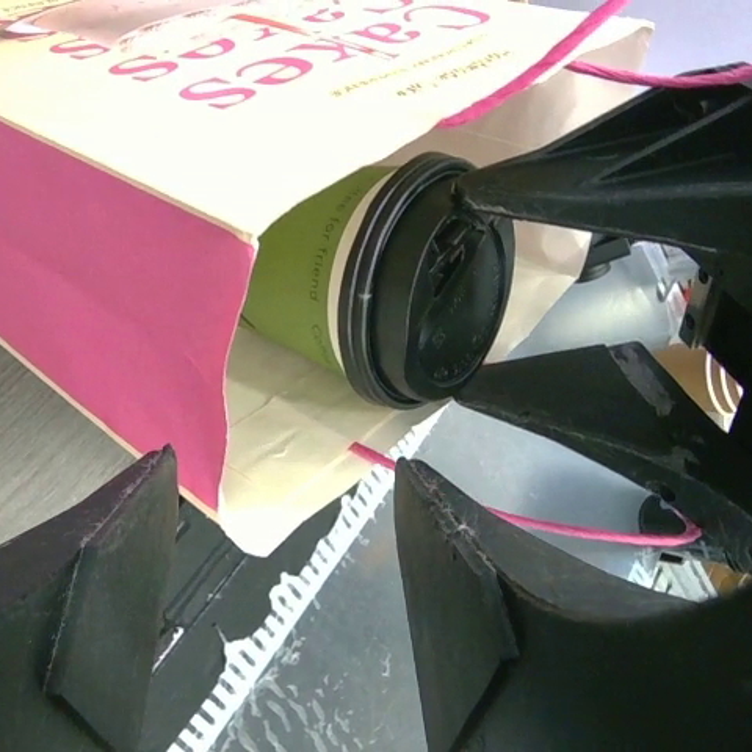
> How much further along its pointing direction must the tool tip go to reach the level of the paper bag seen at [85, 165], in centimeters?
That'd be 6.4 centimeters.
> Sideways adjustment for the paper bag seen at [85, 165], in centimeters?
4.9 centimeters to the left or so.
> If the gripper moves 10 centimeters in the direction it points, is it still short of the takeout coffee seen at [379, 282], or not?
no
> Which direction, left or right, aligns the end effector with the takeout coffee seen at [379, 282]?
Right, that's it.
